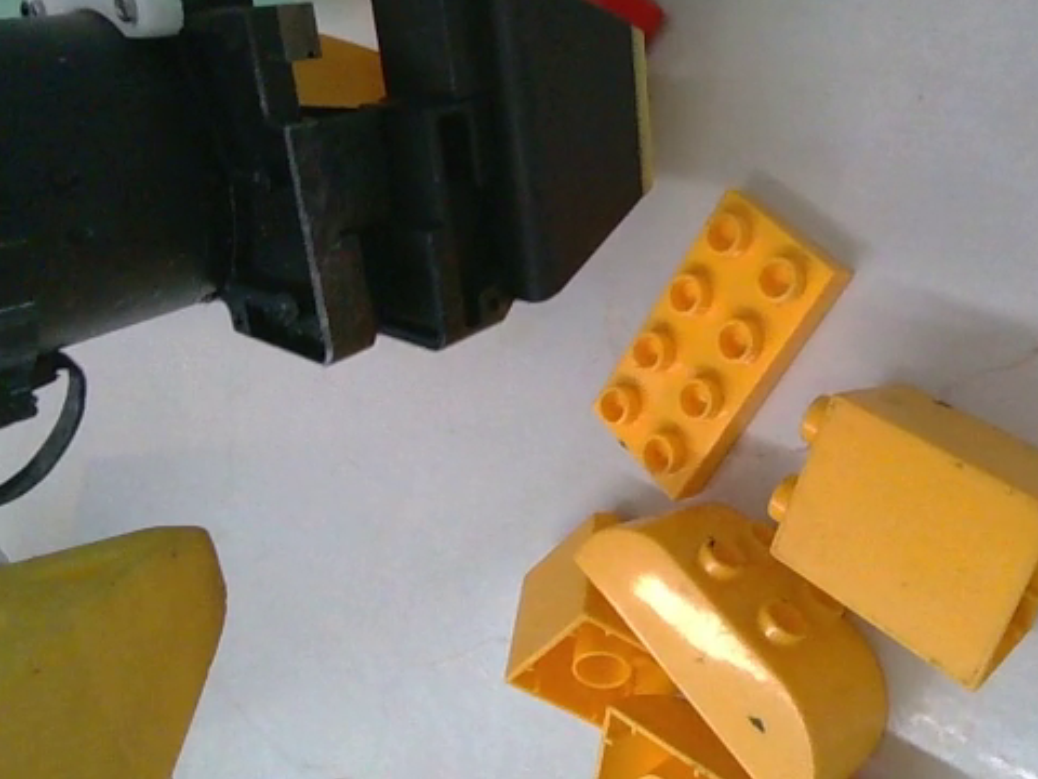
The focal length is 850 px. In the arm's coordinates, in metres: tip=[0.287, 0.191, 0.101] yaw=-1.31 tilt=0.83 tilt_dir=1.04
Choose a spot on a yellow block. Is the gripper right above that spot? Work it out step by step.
Yellow block: pixel (930, 529)
Going straight down, the gripper lands at: (853, 500)
Gap right in the image ≈ 0.013 m
Gap up in the image ≈ -0.003 m
Image right, in the arm's axes = (cos(yaw), sin(yaw)) = (cos(-1.31), sin(-1.31)) = (0.258, -0.966)
Image up, in the arm's axes = (-sin(yaw), cos(yaw)) = (0.966, 0.258)
Move = gap right × image right + gap up × image up = 0.013 × (0.258, -0.966) + (-0.003) × (0.966, 0.258) = (0.000, -0.013) m
Goal = tip + move = (0.287, 0.191) + (0.000, -0.013) = (0.287, 0.178) m
Distance to move = √(0.000² + (-0.013)²) = 0.013 m
Lined up (within 0.02 m)? 0.013 < 0.02, so yes
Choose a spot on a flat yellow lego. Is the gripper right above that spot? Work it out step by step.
Flat yellow lego: pixel (721, 338)
Going straight down, the gripper lands at: (853, 500)
Gap right in the image ≈ -0.037 m
Gap up in the image ≈ 0.027 m
Image right, in the arm's axes = (cos(yaw), sin(yaw)) = (cos(-1.31), sin(-1.31)) = (0.258, -0.966)
Image up, in the arm's axes = (-sin(yaw), cos(yaw)) = (0.966, 0.258)
Move = gap right × image right + gap up × image up = -0.037 × (0.258, -0.966) + 0.027 × (0.966, 0.258) = (0.017, 0.043) m
Goal = tip + move = (0.287, 0.191) + (0.017, 0.043) = (0.304, 0.234) m
Distance to move = √(0.017² + 0.043²) = 0.046 m
Lined up (within 0.02 m)? 0.046 ≥ 0.02, so no
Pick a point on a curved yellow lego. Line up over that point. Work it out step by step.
Curved yellow lego: pixel (721, 637)
Going straight down, the gripper lands at: (853, 500)
Gap right in the image ≈ -0.026 m
Gap up in the image ≈ -0.027 m
Image right, in the arm's axes = (cos(yaw), sin(yaw)) = (cos(-1.31), sin(-1.31)) = (0.258, -0.966)
Image up, in the arm's axes = (-sin(yaw), cos(yaw)) = (0.966, 0.258)
Move = gap right × image right + gap up × image up = -0.026 × (0.258, -0.966) + (-0.027) × (0.966, 0.258) = (-0.033, 0.018) m
Goal = tip + move = (0.287, 0.191) + (-0.033, 0.018) = (0.254, 0.209) m
Distance to move = √((-0.033)² + 0.018²) = 0.038 m
Lined up before moving (within 0.02 m)? 0.038 ≥ 0.02, so no
